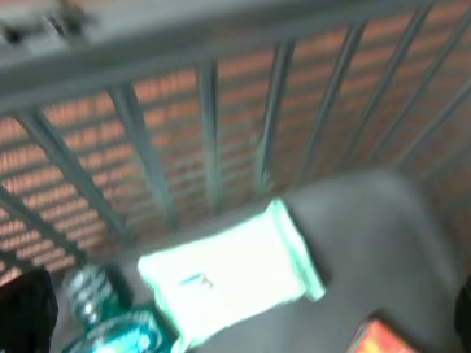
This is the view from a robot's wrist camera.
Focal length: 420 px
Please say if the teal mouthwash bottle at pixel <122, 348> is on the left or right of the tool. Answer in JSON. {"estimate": "left"}
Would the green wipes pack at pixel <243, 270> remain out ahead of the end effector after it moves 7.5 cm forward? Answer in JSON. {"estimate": true}
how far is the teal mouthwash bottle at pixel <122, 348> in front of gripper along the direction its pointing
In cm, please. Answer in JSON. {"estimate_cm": 12.4}
